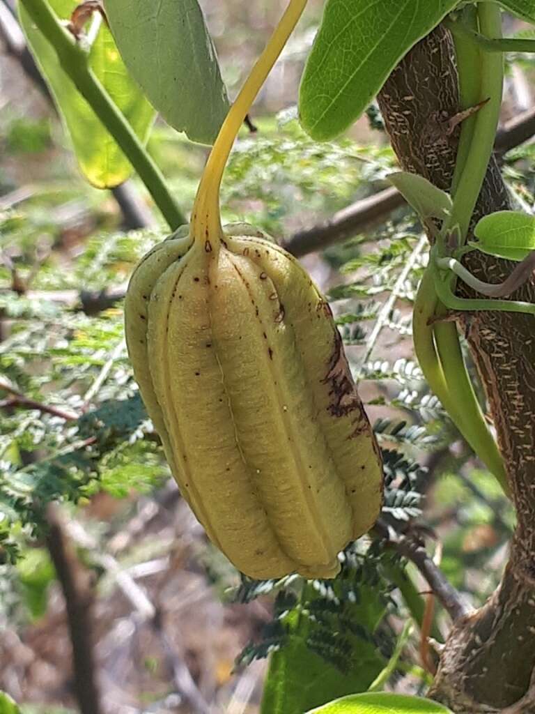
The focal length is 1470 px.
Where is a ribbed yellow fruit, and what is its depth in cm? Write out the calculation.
Position in the image: (254, 403)
Edge pixels: (185, 240), (325, 576)
Size in the image = √((325 − 185)² + (576 − 240)²) = 364 px
Actual size ≈ 6.0 cm
Depth = focal length × actual size / size in the image = 1470 × 6.0 / 364 = 24.2 cm
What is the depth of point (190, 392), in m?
0.238
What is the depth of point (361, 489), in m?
0.258
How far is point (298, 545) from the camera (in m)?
0.255
